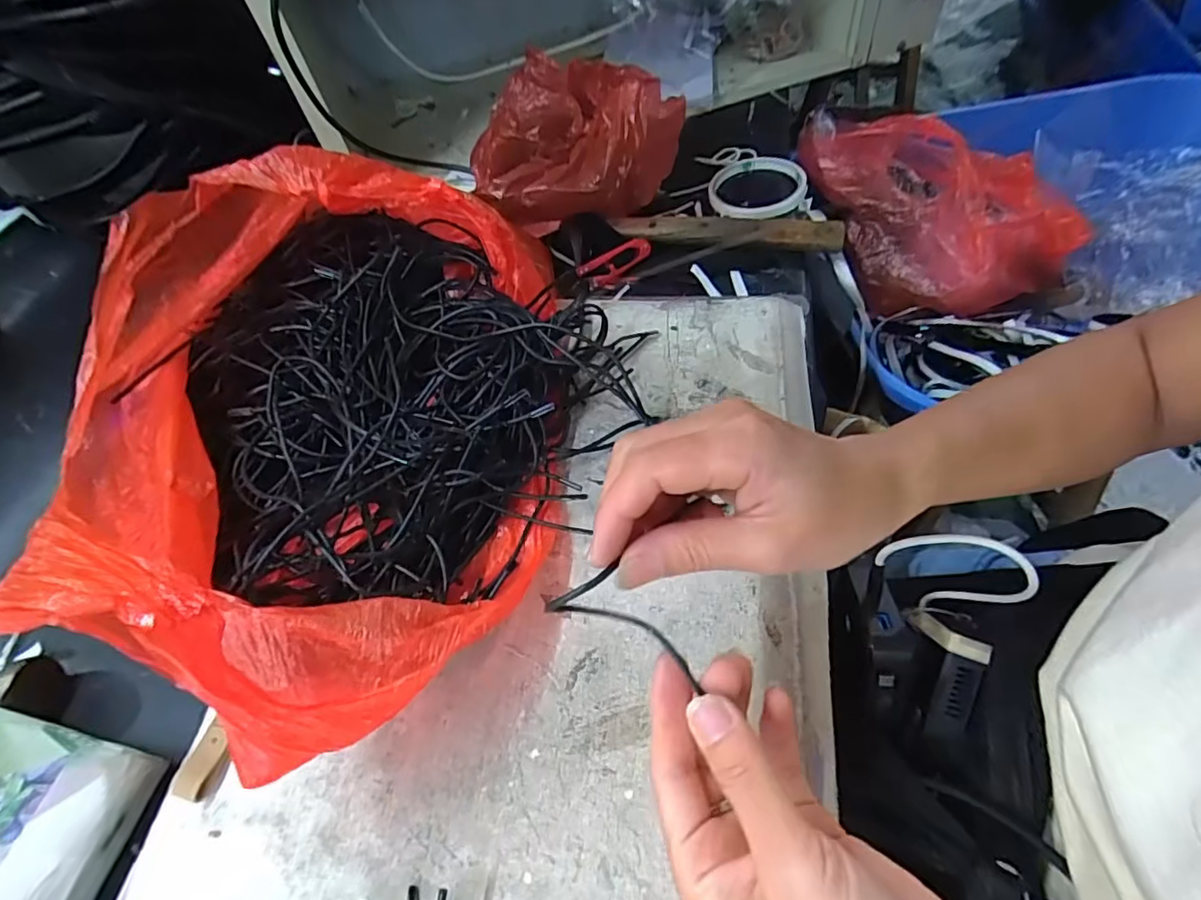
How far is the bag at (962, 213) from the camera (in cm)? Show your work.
Opposite edges: (800, 134), (1090, 235)
Actual size ≈ 34.4 cm
Size in the image = sqrt((1090 - 800)^2 + (235 - 134)^2) = 307 px
Focal length ≈ 580 px
Depth = focal length * actual size / size in the image = 580 * 34.4 / 307 = 65.0 cm
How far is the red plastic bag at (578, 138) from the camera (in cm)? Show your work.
Opposite edges: (471, 151), (678, 151)
Actual size ≈ 18.5 cm
Size in the image = 678 - 471 = 207 px
Depth = focal length * actual size / size in the image = 580 * 18.5 / 207 = 51.8 cm
